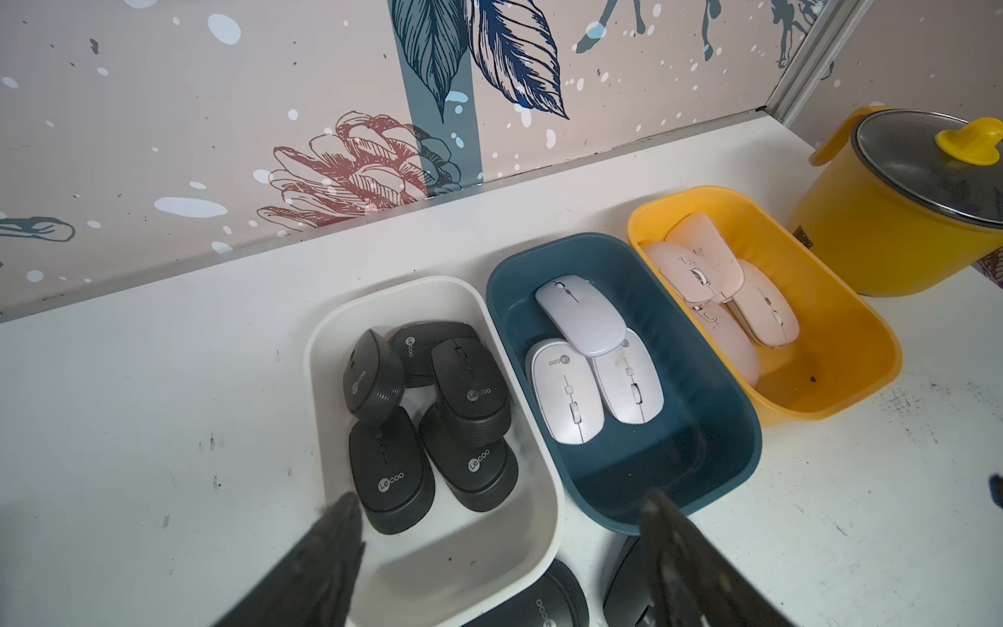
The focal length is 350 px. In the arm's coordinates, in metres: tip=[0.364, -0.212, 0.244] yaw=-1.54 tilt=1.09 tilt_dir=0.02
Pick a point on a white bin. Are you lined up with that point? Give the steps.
White bin: pixel (440, 571)
Going straight down, the gripper lands at: (495, 550)
Gap right in the picture ~ -0.042 m
Gap up in the picture ~ -0.012 m
Picture right, in the arm's axes = (cos(yaw), sin(yaw)) = (cos(-1.54), sin(-1.54)) = (0.031, -1.000)
Picture up, in the arm's axes = (-sin(yaw), cos(yaw)) = (1.000, 0.031)
Move = gap right * picture right + gap up * picture up = -0.042 * (0.031, -1.000) + (-0.012) * (1.000, 0.031) = (-0.013, 0.042) m
New position = tip + move = (0.364, -0.212) + (-0.013, 0.042) = (0.351, -0.170) m
Length of the move = sqrt((-0.013)**2 + 0.042**2) = 0.044 m
Lined up (within 0.02 m)? 0.044 >= 0.02, so no
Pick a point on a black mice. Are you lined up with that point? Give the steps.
Black mice: pixel (471, 390)
Going straight down, the gripper lands at: (495, 550)
Gap right in the picture ~ -0.019 m
Gap up in the picture ~ 0.102 m
Picture right, in the arm's axes = (cos(yaw), sin(yaw)) = (cos(-1.54), sin(-1.54)) = (0.031, -1.000)
Picture up, in the arm's axes = (-sin(yaw), cos(yaw)) = (1.000, 0.031)
Move = gap right * picture right + gap up * picture up = -0.019 * (0.031, -1.000) + 0.102 * (1.000, 0.031) = (0.101, 0.022) m
New position = tip + move = (0.364, -0.212) + (0.101, 0.022) = (0.465, -0.190) m
Length of the move = sqrt(0.101**2 + 0.022**2) = 0.103 m
Lined up (within 0.02 m)? 0.103 >= 0.02, so no
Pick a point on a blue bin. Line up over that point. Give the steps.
Blue bin: pixel (691, 453)
Going straight down, the gripper lands at: (495, 550)
Gap right in the picture ~ 0.178 m
Gap up in the picture ~ 0.068 m
Picture right, in the arm's axes = (cos(yaw), sin(yaw)) = (cos(-1.54), sin(-1.54)) = (0.031, -1.000)
Picture up, in the arm's axes = (-sin(yaw), cos(yaw)) = (1.000, 0.031)
Move = gap right * picture right + gap up * picture up = 0.178 * (0.031, -1.000) + 0.068 * (1.000, 0.031) = (0.074, -0.176) m
New position = tip + move = (0.364, -0.212) + (0.074, -0.176) = (0.438, -0.388) m
Length of the move = sqrt(0.074**2 + (-0.176)**2) = 0.191 m
Lined up before the move (within 0.02 m)? 0.191 >= 0.02, so no
